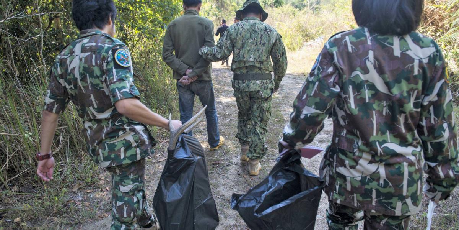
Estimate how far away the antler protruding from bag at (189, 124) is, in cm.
197.3
